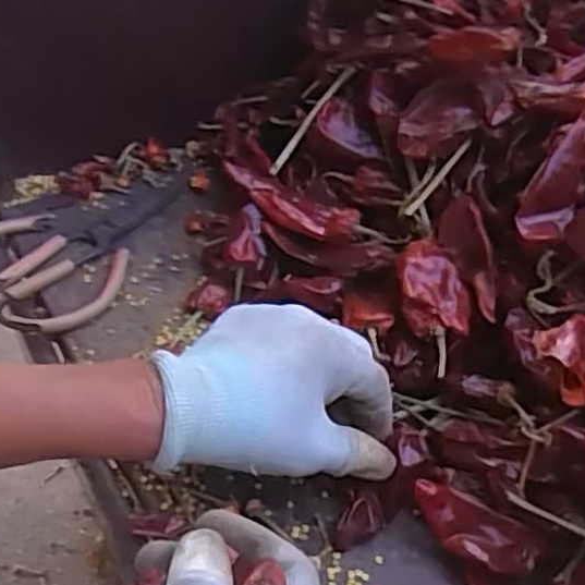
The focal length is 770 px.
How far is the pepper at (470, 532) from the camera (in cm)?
38.9
